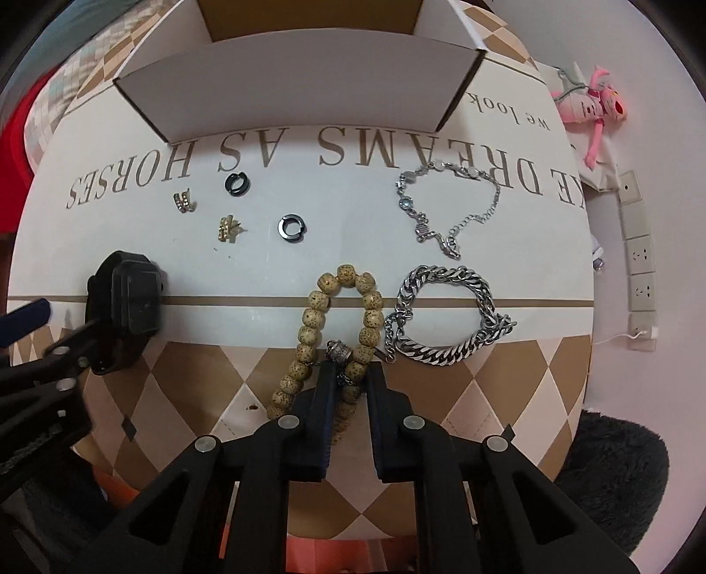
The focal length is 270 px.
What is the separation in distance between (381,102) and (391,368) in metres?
0.140

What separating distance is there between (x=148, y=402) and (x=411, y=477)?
0.488 ft

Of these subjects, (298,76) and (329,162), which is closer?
(298,76)

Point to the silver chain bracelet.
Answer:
(445, 313)

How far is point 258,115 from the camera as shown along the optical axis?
12.2cm

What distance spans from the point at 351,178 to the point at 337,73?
0.058m

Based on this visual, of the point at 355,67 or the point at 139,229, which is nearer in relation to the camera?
the point at 355,67

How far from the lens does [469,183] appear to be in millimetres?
140

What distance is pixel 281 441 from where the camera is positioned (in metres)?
0.065

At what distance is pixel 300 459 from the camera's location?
0.062m

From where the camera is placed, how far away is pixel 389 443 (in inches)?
2.69

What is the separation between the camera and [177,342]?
12.4cm

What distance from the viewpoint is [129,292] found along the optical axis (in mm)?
96

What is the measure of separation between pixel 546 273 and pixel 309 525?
216 mm

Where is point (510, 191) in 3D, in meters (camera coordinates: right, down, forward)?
(0.102, -0.070, 0.142)

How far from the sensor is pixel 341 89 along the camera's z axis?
0.107m

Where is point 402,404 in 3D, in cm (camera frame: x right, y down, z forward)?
(1.8, 3.5, 8.7)
